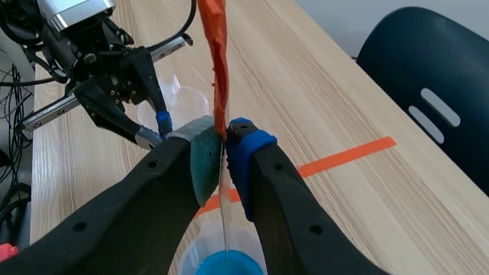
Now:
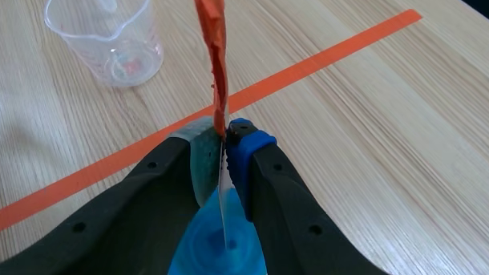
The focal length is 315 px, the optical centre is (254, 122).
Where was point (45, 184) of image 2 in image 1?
hidden
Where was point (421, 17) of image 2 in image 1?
[395, 143]
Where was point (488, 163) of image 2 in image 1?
[428, 264]
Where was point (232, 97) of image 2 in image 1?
hidden
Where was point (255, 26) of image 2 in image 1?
[273, 133]
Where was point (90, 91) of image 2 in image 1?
hidden
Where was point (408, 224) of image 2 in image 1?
out of view
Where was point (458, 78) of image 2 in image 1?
[415, 195]
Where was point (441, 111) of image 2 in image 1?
[399, 218]
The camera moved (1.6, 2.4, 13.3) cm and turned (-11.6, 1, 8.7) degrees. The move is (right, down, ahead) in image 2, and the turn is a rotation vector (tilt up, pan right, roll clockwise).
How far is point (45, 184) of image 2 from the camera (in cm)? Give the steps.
Same point in image 1: hidden, so can't triangulate
Depth ≈ 28.4 cm
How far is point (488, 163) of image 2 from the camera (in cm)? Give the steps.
Same point in image 1: (428, 264)
Lens distortion: small
Corrected for the turn = (428, 264) rotated by (11.6, -1, -8.7) degrees = (425, 167)
Parallax in x = 425 - 488 = -63 px
Pixels from centre = 425 - 254 = 171 px
Depth = (focal length × move right - pixels from centre × move ahead) / parallax = (315 × 1.6 - 171 × 13.3) / (-63) = (504 - 2274.3) / (-63) = -1770.3 / (-63) = 28.1 cm
